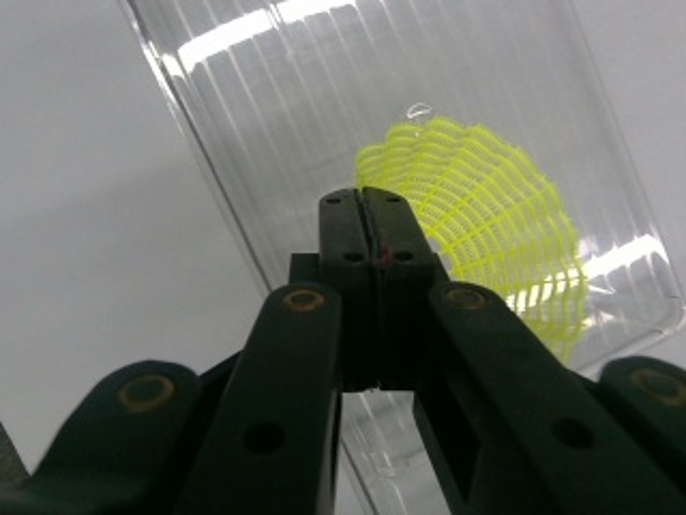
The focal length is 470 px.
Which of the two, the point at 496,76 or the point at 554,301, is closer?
the point at 554,301

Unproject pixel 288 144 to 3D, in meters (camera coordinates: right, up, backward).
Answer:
(-0.021, 0.044, -0.181)

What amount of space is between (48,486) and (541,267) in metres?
0.15

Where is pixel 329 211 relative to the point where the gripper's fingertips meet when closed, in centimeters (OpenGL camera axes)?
(-0.6, 0.7, -0.6)

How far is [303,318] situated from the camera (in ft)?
0.25

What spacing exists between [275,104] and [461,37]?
79mm

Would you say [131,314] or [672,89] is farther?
[672,89]

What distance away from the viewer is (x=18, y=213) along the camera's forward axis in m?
0.17

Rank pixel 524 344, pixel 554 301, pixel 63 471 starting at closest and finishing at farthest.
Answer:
pixel 63 471
pixel 524 344
pixel 554 301

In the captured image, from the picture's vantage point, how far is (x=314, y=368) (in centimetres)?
6.4

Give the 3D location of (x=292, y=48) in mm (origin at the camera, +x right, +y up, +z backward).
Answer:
(-19, 80, -178)

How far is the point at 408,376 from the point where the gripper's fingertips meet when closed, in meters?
0.03

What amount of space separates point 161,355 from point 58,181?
76mm

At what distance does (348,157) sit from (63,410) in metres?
0.15

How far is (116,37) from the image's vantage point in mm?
171

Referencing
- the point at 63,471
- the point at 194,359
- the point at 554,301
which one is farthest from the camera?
the point at 194,359

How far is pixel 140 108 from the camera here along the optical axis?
17.3 centimetres

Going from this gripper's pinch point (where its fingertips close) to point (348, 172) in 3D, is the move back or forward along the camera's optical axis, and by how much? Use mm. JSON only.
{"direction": "forward", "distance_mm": 76}

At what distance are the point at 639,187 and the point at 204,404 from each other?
206mm

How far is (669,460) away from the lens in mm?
54

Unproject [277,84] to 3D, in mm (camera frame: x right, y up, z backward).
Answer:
(-25, 66, -178)

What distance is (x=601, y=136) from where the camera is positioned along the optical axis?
19.6cm

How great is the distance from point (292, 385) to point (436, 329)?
0.093 ft

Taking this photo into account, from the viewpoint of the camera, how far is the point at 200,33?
174 millimetres

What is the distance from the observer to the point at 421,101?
185 mm

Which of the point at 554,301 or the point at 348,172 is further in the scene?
the point at 348,172

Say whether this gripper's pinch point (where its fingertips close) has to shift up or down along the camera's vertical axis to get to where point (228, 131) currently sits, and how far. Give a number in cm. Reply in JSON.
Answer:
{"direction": "up", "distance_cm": 4.4}
